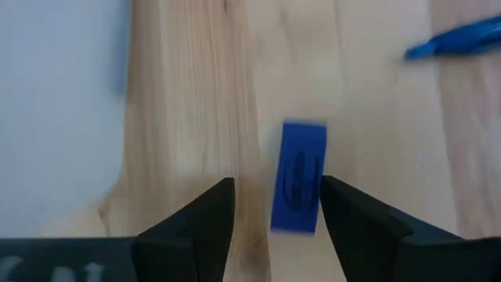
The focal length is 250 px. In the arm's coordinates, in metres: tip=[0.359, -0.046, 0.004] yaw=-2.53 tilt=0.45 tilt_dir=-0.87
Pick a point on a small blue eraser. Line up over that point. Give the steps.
Small blue eraser: at (300, 188)
Where the gripper would land: (276, 187)
Offset right in the image ≈ 0.010 m
Offset up in the image ≈ 0.000 m
Image right, in the arm's axes = (cos(yaw), sin(yaw)) = (cos(-2.53), sin(-2.53)) = (-0.819, -0.574)
Image up, in the arm's axes = (-sin(yaw), cos(yaw)) = (0.574, -0.819)
Move = offset right × image right + offset up × image up = 0.010 × (-0.819, -0.574) + 0.000 × (0.574, -0.819) = (-0.008, -0.006) m
Goal = tip + move = (0.359, -0.046) + (-0.008, -0.006) = (0.351, -0.052) m
Length of the move = √((-0.008)² + (-0.006)²) = 0.010 m
Lined up before moving (within 0.02 m)? 0.010 < 0.02, so yes
